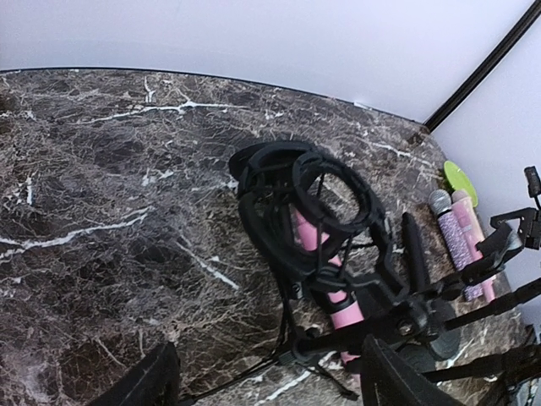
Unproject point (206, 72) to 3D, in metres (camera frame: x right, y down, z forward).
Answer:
(-0.110, -0.256, 0.516)

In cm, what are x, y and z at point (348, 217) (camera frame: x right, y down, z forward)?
(13.2, 2.0, 43.8)

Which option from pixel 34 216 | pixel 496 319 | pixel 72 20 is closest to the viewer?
pixel 34 216

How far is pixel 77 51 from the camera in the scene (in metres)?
0.383

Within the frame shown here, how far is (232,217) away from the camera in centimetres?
35.7

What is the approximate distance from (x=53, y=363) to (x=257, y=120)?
0.444 meters

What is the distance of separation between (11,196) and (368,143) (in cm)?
62.7

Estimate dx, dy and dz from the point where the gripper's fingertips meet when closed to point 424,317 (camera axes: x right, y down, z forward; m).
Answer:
(0.085, 0.007, 0.040)

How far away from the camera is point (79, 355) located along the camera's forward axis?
0.676 feet

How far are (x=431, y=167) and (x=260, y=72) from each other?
0.491m

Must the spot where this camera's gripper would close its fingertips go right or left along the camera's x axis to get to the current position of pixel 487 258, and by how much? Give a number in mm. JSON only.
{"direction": "right", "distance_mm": 216}

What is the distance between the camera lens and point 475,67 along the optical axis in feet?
2.150

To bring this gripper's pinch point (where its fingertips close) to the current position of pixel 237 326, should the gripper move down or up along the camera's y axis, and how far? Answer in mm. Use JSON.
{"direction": "down", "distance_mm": 73}

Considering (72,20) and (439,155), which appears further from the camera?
(439,155)

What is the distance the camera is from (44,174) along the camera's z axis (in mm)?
280

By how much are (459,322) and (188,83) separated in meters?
0.591

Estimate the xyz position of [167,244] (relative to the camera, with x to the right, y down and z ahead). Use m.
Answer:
(-0.105, 0.043, 0.304)

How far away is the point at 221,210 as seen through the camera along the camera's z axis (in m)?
0.356

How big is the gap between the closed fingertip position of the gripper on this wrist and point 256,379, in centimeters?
20.9

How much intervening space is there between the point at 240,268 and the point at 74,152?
10.04 inches

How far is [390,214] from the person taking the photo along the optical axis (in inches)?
19.11

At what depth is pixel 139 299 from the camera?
260 mm

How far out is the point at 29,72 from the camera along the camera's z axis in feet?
1.118

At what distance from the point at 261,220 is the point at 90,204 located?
246 millimetres

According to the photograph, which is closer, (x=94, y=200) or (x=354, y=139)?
(x=94, y=200)

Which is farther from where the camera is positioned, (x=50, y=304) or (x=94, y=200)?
(x=94, y=200)

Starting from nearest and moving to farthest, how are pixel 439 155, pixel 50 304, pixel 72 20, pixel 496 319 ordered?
pixel 50 304, pixel 72 20, pixel 496 319, pixel 439 155
